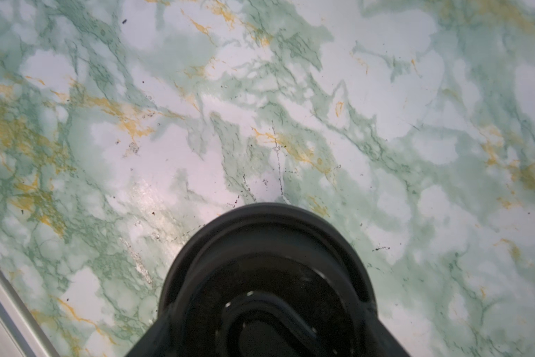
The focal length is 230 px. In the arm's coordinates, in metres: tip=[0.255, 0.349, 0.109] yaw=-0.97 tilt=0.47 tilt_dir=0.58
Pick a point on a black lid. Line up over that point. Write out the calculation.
Black lid: at (266, 261)
Going straight down, the gripper lands at: (257, 316)
Error right in the picture ≈ 0.002 m
Error up in the picture ≈ 0.026 m
Picture right, in the arm's axes = (cos(yaw), sin(yaw)) = (cos(-0.97), sin(-0.97)) = (0.565, -0.825)
Picture up, in the arm's axes = (-sin(yaw), cos(yaw)) = (0.825, 0.565)
Move = error right × picture right + error up × picture up = 0.002 × (0.565, -0.825) + 0.026 × (0.825, 0.565) = (0.023, 0.013) m
Goal = tip + move = (0.255, 0.349) + (0.023, 0.013) = (0.278, 0.362) m
Length of the move = √(0.023² + 0.013²) = 0.026 m
Already lined up (within 0.02 m)? 0.026 ≥ 0.02, so no
